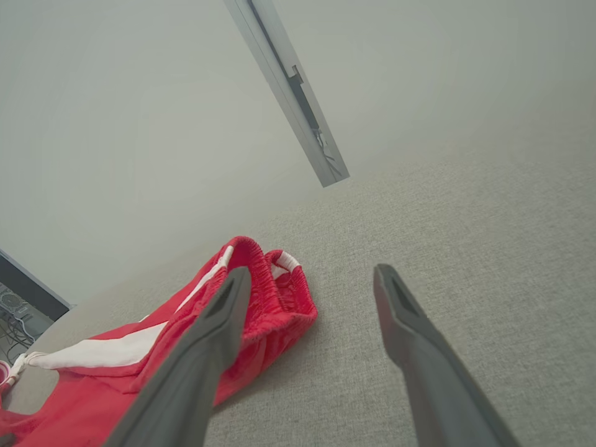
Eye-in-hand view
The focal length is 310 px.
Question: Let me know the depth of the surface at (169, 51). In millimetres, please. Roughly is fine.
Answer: 620 mm

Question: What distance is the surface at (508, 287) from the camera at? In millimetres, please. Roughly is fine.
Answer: 168 mm

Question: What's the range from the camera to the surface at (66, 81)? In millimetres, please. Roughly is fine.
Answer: 660 mm

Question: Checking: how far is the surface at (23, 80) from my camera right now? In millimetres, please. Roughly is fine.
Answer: 665 mm

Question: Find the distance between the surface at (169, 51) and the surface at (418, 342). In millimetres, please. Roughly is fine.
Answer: 714 mm

